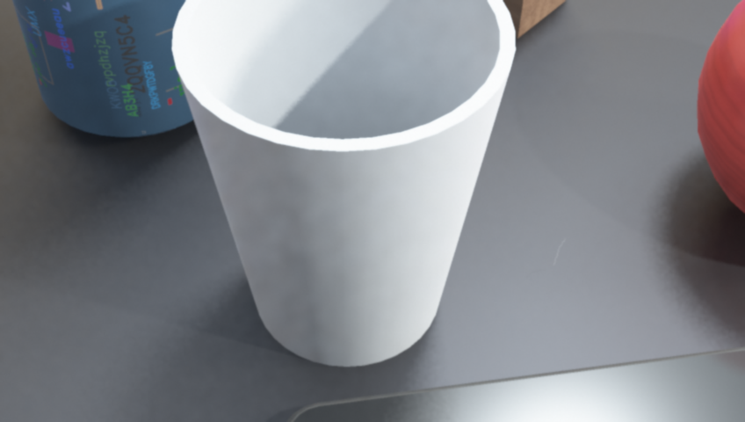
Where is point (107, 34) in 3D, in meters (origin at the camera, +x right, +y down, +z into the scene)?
(-0.072, -0.048, 0.283)

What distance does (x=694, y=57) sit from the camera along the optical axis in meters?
0.35

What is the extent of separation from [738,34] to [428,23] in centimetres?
8.4

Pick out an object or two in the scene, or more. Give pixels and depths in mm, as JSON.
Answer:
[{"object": "cup", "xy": [350, 204], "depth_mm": 207}]

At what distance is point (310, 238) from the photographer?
218 millimetres

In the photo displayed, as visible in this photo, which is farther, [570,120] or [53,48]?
[570,120]

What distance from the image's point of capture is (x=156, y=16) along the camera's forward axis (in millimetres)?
284

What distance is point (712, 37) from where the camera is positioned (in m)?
0.36

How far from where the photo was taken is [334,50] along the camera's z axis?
257mm

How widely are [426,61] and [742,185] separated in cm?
9.0

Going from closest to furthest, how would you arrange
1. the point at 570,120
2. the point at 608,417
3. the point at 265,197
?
the point at 265,197, the point at 608,417, the point at 570,120

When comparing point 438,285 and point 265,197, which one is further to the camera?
point 438,285

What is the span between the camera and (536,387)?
0.25 metres

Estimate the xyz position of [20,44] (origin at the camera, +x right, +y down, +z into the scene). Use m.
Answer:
(-0.119, -0.056, 0.350)

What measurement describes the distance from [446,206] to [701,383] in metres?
0.08

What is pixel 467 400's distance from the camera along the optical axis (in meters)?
0.25

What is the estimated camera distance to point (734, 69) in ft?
0.86

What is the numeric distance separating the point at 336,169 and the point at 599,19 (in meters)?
0.20
